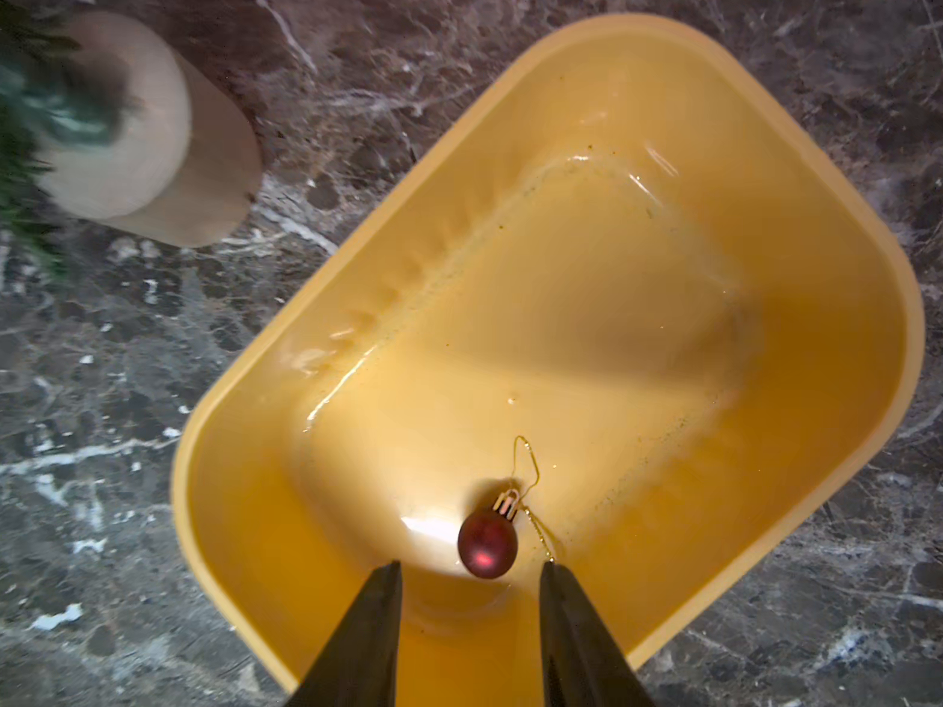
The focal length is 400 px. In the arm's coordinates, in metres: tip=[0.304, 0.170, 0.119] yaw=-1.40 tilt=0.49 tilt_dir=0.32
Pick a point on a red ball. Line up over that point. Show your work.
Red ball: pixel (487, 537)
Spot straight below the gripper: (487, 471)
Offset right in the image ≈ 0.000 m
Offset up in the image ≈ -0.022 m
Image right, in the arm's axes = (cos(yaw), sin(yaw)) = (cos(-1.40), sin(-1.40)) = (0.170, -0.985)
Image up, in the arm's axes = (-sin(yaw), cos(yaw)) = (0.985, 0.170)
Move = offset right × image right + offset up × image up = 0.000 × (0.170, -0.985) + (-0.022) × (0.985, 0.170) = (-0.022, -0.004) m
Target = tip + move = (0.304, 0.170) + (-0.022, -0.004) = (0.282, 0.166) m
Length of the move = √((-0.022)² + (-0.004)²) = 0.022 m
Lined up to begin with (within 0.02 m)? 0.022 ≥ 0.02, so no
